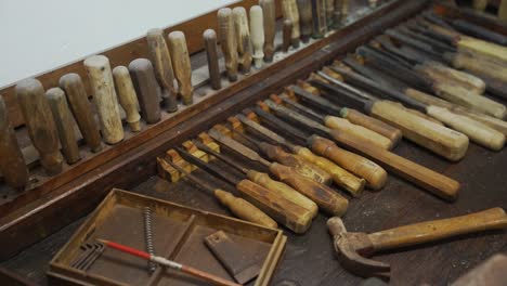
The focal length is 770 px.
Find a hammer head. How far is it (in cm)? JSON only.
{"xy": [355, 251], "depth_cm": 93.4}
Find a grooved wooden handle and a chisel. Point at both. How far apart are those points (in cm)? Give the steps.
Grooved wooden handle: at (423, 131), depth ≈ 111.2 cm
Chisel: at (376, 155), depth ≈ 107.5 cm
Difference in the image plane ≈ 8.1 cm
Depth difference = 111.2 - 107.5 = 3.7 cm
Total distance = √(difference in the image plane² + depth difference²) = √(8.1² + 3.7²) = 8.9 cm
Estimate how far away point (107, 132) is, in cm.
103.9
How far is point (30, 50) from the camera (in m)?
1.111
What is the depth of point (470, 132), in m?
1.120
